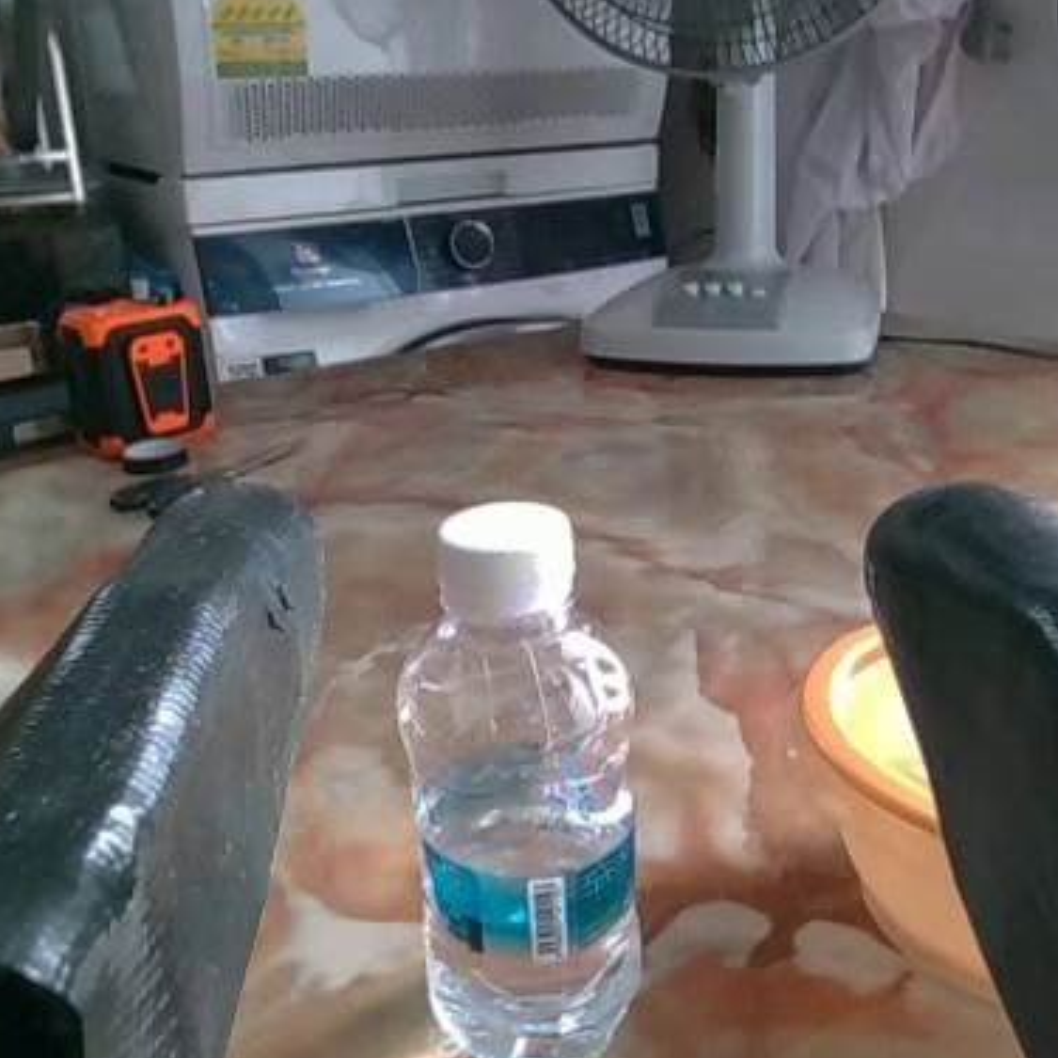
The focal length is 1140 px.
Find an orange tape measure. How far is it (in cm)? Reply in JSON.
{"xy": [136, 371], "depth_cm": 71.6}
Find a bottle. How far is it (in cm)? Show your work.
Position in the image: (526, 828)
Opposite edges: (413, 794), (630, 785)
Span in pixels = sqrt((630 - 413)^2 + (794 - 785)^2) = 217 px
Actual span: about 4.9 cm
Distance = focal length * actual span / span in pixels = 1140 * 4.9 / 217 = 25.7 cm
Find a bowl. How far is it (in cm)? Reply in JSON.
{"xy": [890, 768], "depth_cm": 27.8}
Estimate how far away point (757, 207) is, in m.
0.952
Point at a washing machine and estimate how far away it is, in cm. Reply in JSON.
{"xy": [373, 52], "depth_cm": 108.5}
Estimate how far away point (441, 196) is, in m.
1.177
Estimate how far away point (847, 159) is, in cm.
111.4
